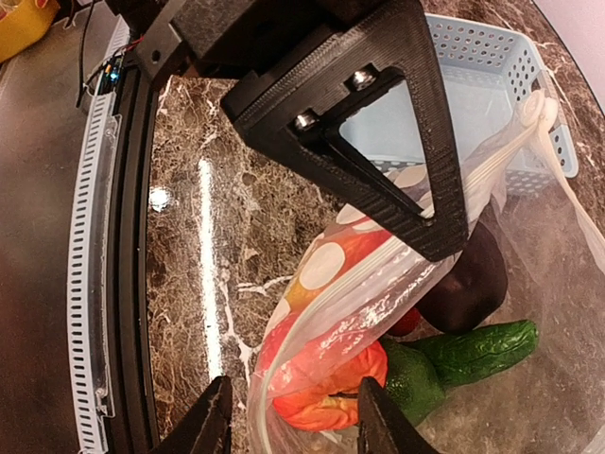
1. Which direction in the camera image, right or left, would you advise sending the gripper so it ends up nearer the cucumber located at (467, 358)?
Right
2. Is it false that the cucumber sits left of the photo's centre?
Yes
